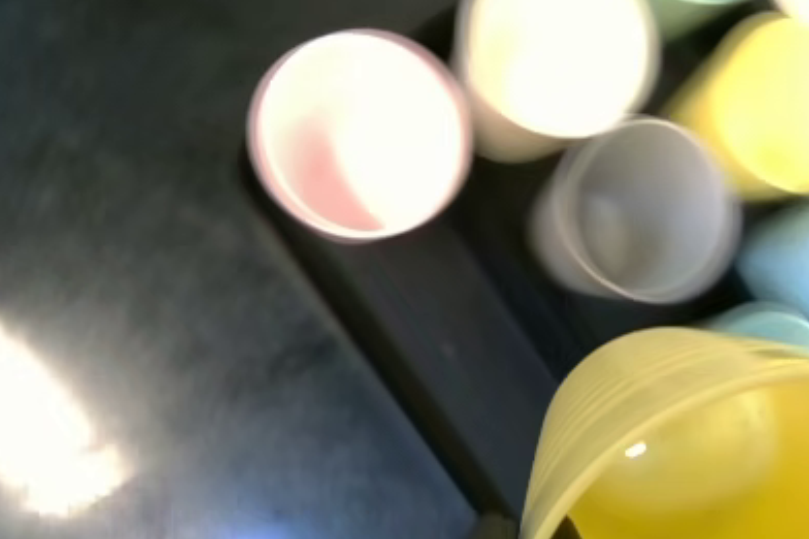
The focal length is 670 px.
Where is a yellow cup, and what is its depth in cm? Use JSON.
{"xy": [764, 102], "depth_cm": 28.1}
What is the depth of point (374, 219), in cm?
25.2
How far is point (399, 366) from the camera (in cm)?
32.8
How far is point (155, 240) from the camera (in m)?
0.299
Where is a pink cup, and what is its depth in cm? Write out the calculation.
Position in the image: (362, 147)
Endpoints: (256, 170), (462, 101)
Apparent size = √((462 − 256)² + (170 − 101)²) = 217 px
Real size ≈ 7.7 cm
Distance from the camera = focal length × real size / apparent size = 670 × 7.7 / 217 = 23.8 cm
